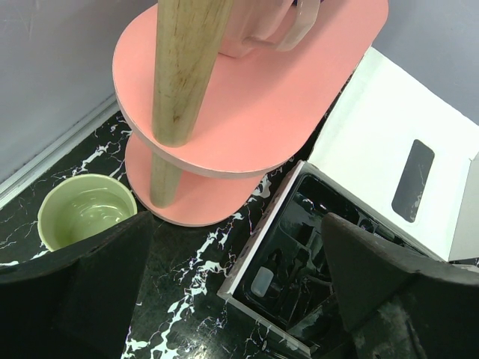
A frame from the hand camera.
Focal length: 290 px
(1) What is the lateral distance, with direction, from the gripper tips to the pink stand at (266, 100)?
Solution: Right by 24 mm
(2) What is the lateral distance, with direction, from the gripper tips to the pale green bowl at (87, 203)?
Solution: Left by 177 mm
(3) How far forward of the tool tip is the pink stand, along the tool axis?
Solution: 137 mm
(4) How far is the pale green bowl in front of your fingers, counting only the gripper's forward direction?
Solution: 116 mm
